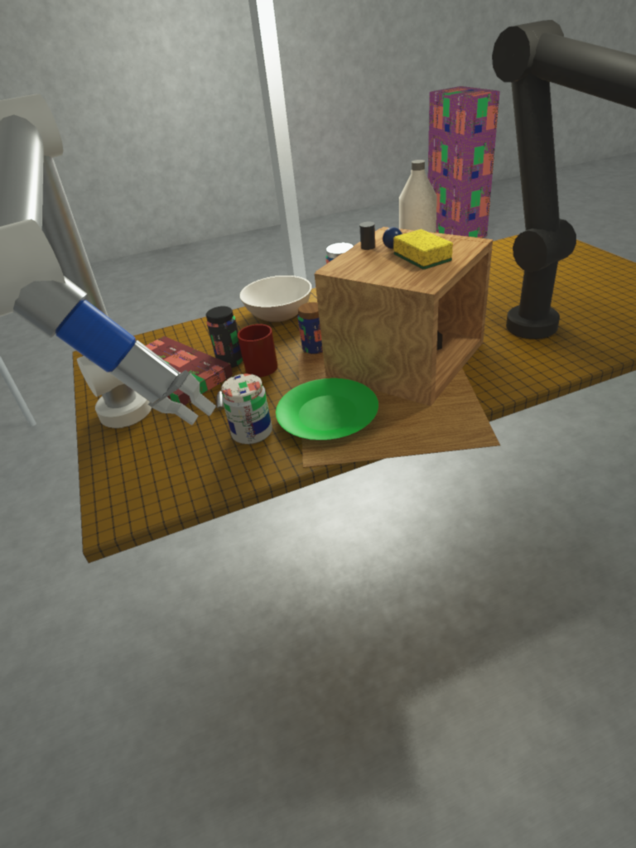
I need the actual distance from the sponge at (423, 248) to the spot at (39, 190), not the on-screen one.
Answer: 59.9cm
Along the viewing direction, how far away is the spot at (428, 660)?
Answer: 132.6cm
How far is the cylinder at (367, 235) located from the spot at (511, 118)?
Answer: 393.9cm
Given 30cm, is the spot at (58, 306) nearer the camera than that?
Answer: nope
Guess how far the mug at (257, 350) is from the lens.
Answer: 112.2cm
Quick check: how far is the bowl at (276, 296) from the mug at (257, 350)?
Answer: 35.6cm
